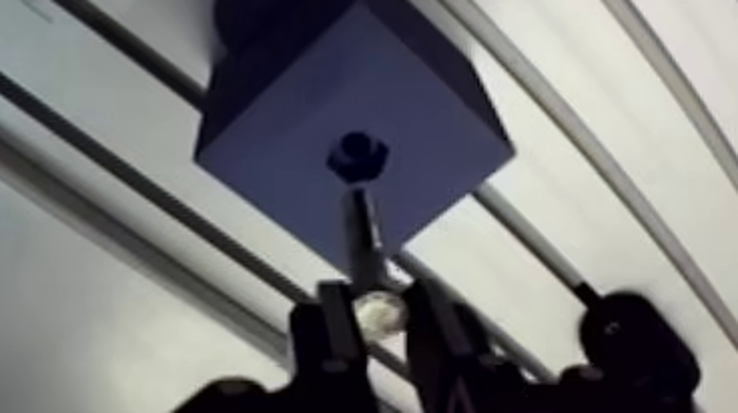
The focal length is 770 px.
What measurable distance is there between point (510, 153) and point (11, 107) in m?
0.203

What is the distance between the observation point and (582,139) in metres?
0.340

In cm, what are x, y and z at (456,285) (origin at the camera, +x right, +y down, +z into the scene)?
(4.3, 3.8, 37.4)

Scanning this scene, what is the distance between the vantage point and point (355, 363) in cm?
13.9

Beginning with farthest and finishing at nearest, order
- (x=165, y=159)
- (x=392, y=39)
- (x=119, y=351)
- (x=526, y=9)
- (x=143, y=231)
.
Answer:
(x=119, y=351) → (x=143, y=231) → (x=165, y=159) → (x=526, y=9) → (x=392, y=39)

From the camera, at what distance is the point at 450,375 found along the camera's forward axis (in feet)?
0.474

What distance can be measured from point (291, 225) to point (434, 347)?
11.5 centimetres

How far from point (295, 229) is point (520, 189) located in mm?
127

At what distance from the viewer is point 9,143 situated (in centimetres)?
30.9

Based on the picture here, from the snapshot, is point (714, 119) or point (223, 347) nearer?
point (714, 119)

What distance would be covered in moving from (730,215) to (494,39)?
0.162 meters

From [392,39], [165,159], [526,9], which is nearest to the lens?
[392,39]

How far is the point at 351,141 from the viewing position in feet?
0.824

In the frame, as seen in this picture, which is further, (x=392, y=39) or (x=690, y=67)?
(x=690, y=67)

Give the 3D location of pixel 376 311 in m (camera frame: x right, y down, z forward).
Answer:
(0.002, 0.024, 0.178)

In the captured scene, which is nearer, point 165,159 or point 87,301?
point 165,159

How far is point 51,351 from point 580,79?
11.23 inches

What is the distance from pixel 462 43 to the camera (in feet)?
0.990

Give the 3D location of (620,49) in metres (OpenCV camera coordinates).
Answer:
(0.107, -0.066, 0.308)

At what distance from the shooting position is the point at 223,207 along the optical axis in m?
0.336

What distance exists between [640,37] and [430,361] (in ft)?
0.716

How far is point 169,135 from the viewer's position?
31.3 centimetres

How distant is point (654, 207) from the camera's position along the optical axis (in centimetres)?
35.6
